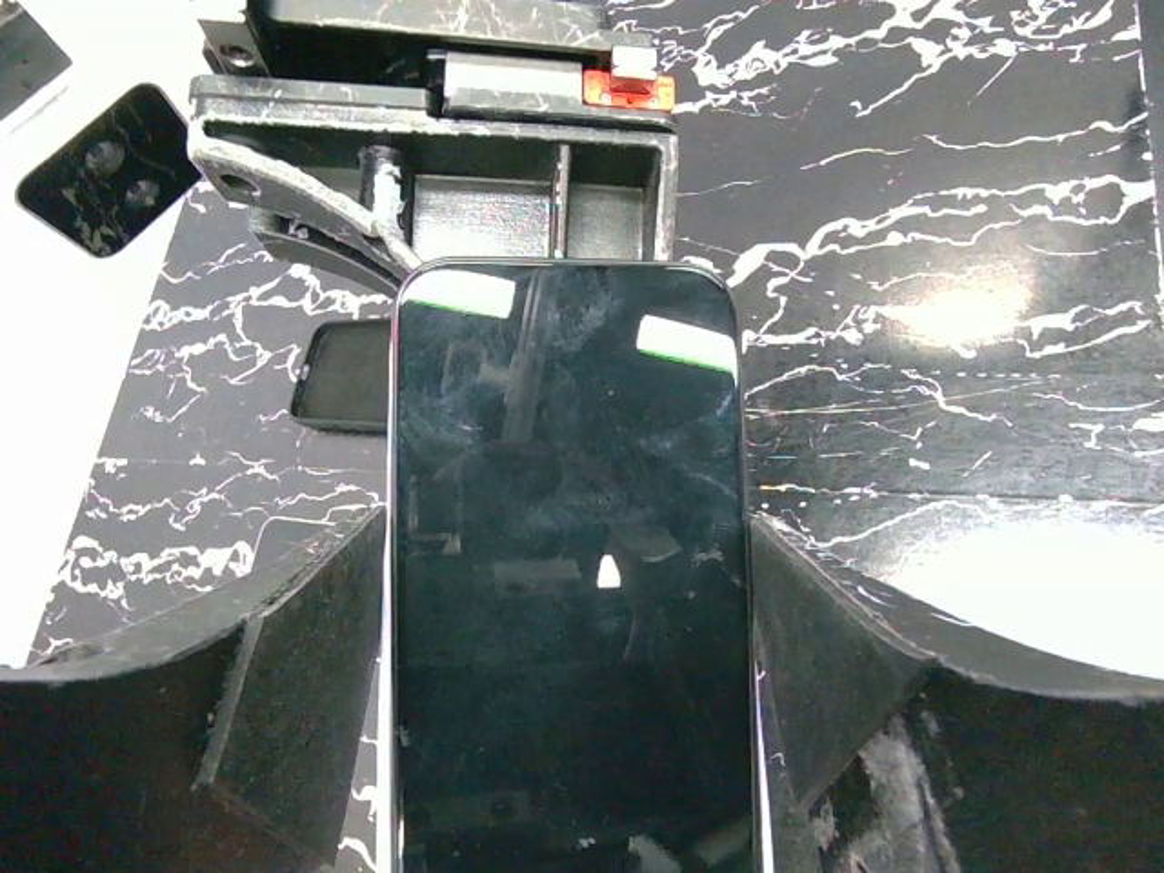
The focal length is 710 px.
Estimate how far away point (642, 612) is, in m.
0.131
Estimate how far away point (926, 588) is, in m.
0.290
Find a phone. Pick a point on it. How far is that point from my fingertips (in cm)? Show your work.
Where the fingertips would meet: at (575, 535), depth ~ 14.9 cm
Phone: at (568, 704), depth ~ 12.8 cm
Ahead = object depth - fingertip depth = 12.8 - 14.9 = -2.1 cm
Right of the fingertips ~ -0.1 cm
Down from the fingertips ~ 2.8 cm
Straight-line distance = sqrt(ahead**2 + right**2 + down**2) = sqrt((-2.1)**2 + (-0.1)**2 + 2.8**2) = 3.5 cm
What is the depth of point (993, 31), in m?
0.353
